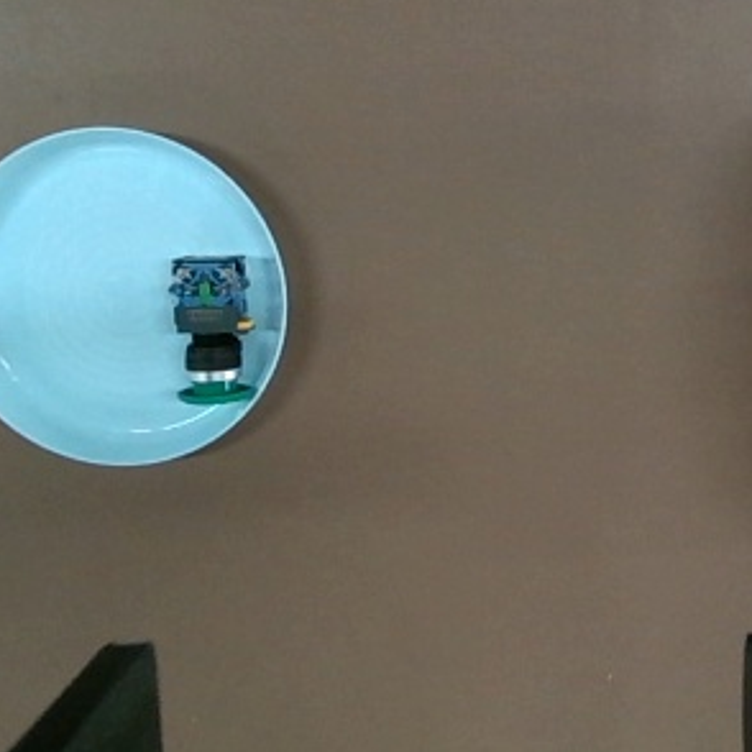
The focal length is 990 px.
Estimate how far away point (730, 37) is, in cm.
53.4
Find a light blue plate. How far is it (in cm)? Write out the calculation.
Pixel: (65, 241)
Edges: (112, 129), (112, 464)
Size in pixels = 464 - 129 = 335 px
True size ~ 18.2 cm
Depth = focal length * true size / size in pixels = 990 * 18.2 / 335 = 53.8 cm
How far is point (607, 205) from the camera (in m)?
0.546
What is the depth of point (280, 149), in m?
0.535
